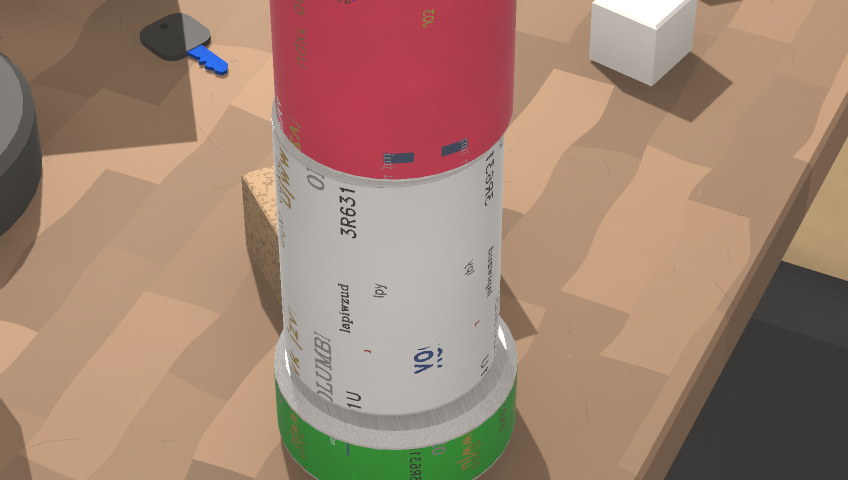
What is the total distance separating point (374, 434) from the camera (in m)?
0.762

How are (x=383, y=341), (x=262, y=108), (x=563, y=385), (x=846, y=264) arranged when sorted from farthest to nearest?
(x=846, y=264), (x=262, y=108), (x=563, y=385), (x=383, y=341)

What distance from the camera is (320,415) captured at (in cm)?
76.8

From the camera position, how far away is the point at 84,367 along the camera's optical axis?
32.79 inches

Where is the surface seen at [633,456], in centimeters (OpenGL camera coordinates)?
(7.4, -7.6, -80.0)

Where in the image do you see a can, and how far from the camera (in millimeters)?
(389, 281), 720 millimeters

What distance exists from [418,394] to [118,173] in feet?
0.702

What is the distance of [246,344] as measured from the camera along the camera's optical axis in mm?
842

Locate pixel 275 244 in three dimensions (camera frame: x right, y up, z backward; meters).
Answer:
(-0.055, -0.002, -0.838)

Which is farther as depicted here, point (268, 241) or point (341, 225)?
point (268, 241)

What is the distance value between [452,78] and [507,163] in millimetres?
260

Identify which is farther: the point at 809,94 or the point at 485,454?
the point at 809,94

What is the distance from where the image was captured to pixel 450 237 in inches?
28.14

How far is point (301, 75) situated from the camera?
2.195ft

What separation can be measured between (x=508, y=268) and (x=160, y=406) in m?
0.147

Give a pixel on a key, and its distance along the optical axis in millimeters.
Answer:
(181, 41), 974 millimeters

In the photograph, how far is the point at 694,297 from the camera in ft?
2.823

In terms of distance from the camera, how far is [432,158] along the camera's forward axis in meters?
0.678

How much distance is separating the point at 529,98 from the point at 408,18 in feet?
1.025
